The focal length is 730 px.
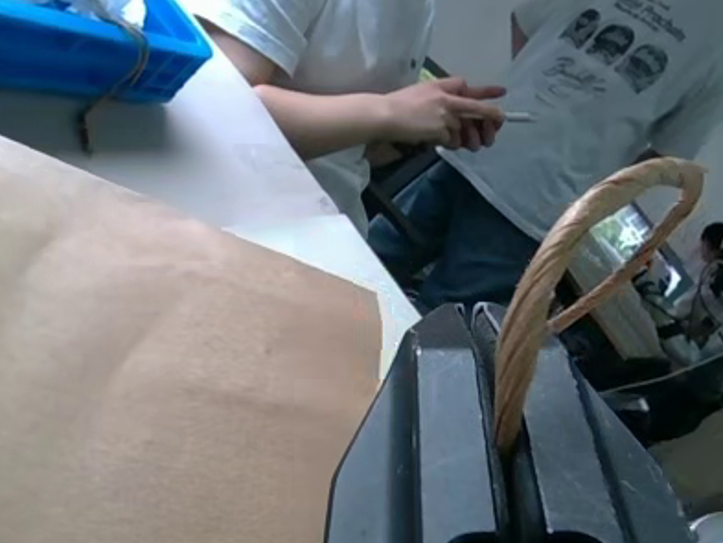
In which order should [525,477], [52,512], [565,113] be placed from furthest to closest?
1. [565,113]
2. [52,512]
3. [525,477]

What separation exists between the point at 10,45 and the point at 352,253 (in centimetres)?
34.3

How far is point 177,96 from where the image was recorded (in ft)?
1.938

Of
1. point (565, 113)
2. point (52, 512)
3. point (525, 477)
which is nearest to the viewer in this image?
point (525, 477)

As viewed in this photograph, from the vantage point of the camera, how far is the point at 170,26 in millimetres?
543

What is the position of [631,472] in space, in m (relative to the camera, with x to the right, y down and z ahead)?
(0.025, 0.018, 0.064)

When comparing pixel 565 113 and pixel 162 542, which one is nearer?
pixel 162 542

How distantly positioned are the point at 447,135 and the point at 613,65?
0.452 m

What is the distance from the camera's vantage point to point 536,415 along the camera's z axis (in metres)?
0.068

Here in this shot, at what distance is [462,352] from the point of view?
0.072 m

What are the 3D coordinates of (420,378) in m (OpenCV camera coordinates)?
(0.006, 0.010, 0.070)

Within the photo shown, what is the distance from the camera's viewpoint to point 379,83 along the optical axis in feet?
3.363

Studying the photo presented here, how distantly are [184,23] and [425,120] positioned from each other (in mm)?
429

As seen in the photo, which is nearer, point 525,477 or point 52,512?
point 525,477

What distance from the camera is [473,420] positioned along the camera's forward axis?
66 mm

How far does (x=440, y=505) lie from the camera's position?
2.32 inches

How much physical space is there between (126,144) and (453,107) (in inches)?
20.21

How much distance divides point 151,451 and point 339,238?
1.544ft

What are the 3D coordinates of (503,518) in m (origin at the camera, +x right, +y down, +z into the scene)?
(0.012, 0.021, 0.060)

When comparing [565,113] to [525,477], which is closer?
[525,477]

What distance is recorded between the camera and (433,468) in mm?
61

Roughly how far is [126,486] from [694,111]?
124.4 cm

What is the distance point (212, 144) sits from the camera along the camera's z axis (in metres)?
0.588
